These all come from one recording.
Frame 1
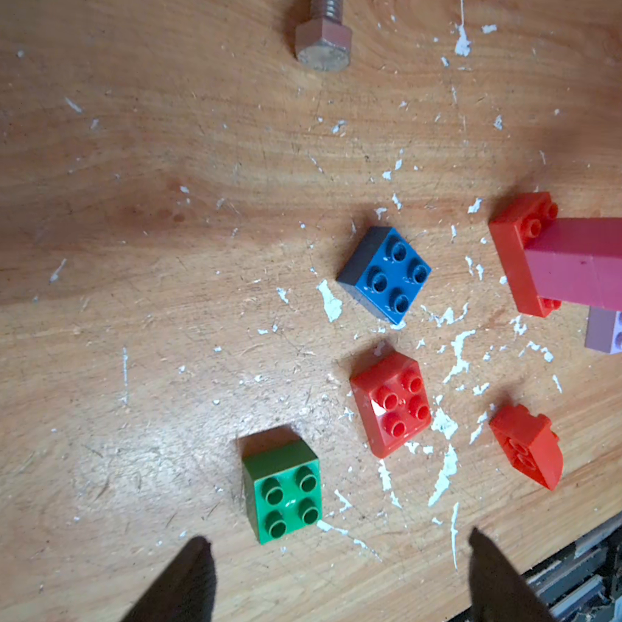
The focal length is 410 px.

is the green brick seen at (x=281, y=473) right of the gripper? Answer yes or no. No.
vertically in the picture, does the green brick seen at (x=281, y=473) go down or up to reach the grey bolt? Up.
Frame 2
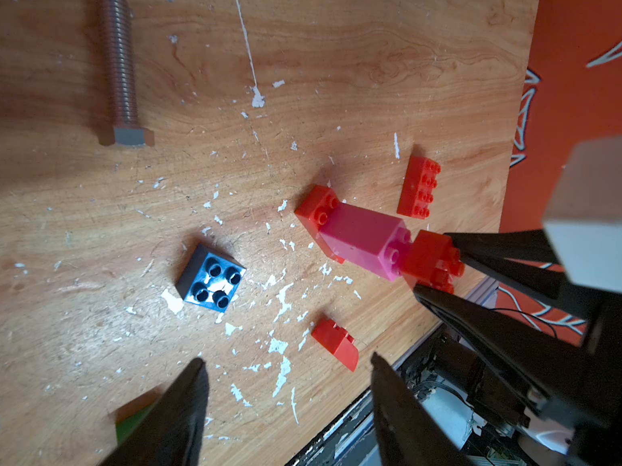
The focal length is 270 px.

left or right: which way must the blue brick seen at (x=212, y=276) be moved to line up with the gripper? Right.
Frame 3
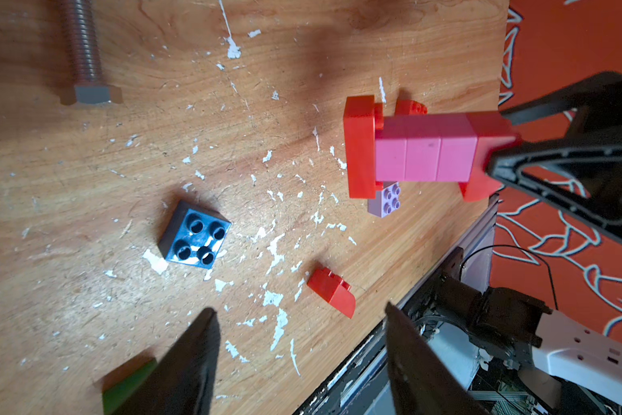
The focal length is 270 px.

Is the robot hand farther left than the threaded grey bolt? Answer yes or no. No.
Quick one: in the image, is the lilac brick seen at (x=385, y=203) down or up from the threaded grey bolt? Down.
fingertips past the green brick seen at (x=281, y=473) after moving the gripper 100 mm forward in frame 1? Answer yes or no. Yes.
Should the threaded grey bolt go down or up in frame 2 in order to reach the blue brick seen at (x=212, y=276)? Down.
